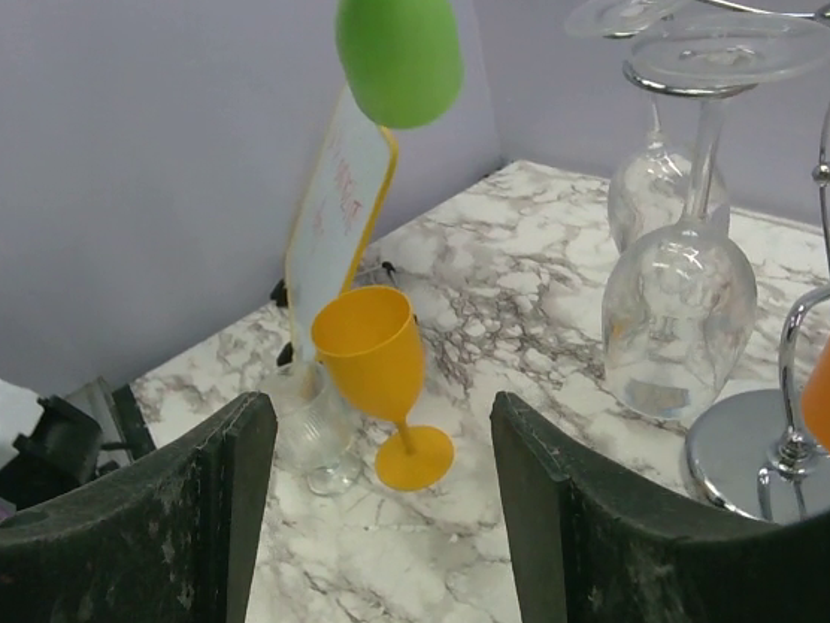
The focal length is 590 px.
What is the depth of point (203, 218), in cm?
79.4
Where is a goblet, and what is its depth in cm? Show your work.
Pixel: (363, 324)
Edges: (352, 290), (411, 490)
Size in the image = sqrt((411 - 352)^2 + (490 - 290)^2) = 209 px
Actual size ≈ 18.7 cm
Depth = focal length * actual size / size in the image = 590 * 18.7 / 209 = 52.8 cm
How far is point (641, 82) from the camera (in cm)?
22.0
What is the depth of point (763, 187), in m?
0.692
